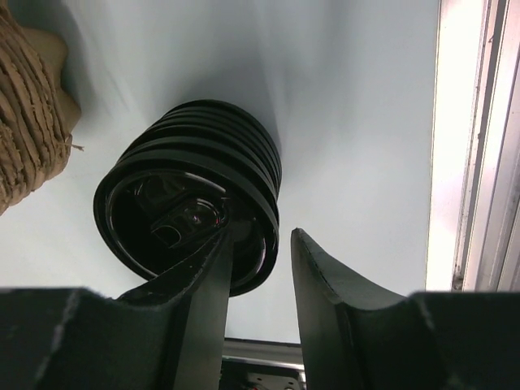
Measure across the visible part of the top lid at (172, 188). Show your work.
Real size ≈ 7.8 cm
Edge pixels: (106, 175), (277, 209)
Apparent size = √((277 - 106)² + (209 - 175)²) = 174 px
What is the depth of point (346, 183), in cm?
21.5
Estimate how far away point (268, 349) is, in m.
0.376
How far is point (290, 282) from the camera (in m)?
0.287
